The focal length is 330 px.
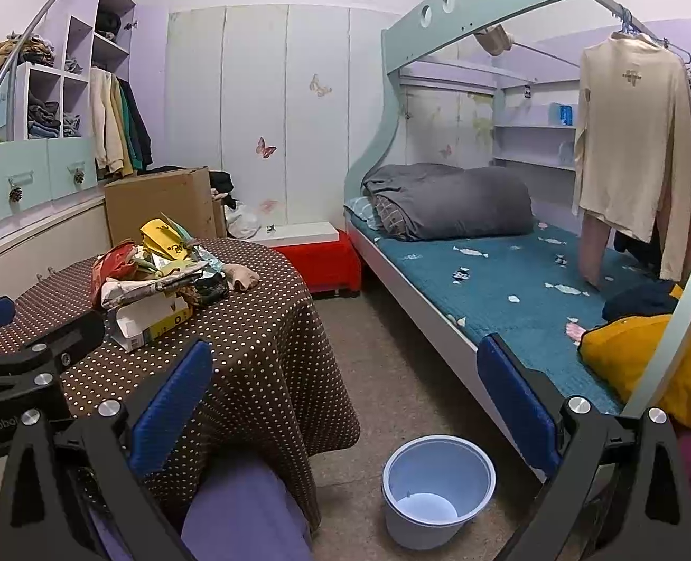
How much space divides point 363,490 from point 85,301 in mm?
851

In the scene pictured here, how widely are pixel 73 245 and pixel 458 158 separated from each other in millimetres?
2318

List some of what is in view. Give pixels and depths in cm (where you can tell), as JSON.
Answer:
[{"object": "pale blue bin", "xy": [438, 491], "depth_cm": 74.4}, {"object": "purple-clad knee", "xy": [248, 528]}, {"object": "yellow garment", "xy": [687, 370]}]

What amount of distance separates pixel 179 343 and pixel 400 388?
3.452 ft

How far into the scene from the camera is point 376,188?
178.6 cm

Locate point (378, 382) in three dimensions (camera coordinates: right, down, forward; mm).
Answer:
(131, 412, 1267)

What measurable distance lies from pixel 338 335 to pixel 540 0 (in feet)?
5.262

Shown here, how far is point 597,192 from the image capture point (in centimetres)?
75.0

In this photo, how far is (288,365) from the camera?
1.573 ft

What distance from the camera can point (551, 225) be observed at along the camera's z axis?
68.67 inches

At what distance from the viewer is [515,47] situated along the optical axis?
1.596 m

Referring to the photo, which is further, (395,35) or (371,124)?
(371,124)

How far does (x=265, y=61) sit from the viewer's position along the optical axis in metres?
1.611

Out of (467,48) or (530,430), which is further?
(467,48)

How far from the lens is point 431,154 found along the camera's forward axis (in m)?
2.067

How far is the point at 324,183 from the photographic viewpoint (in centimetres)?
200.2

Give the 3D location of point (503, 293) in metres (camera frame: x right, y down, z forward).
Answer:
(0.526, 0.054, 1.004)

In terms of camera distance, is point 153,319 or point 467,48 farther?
point 467,48
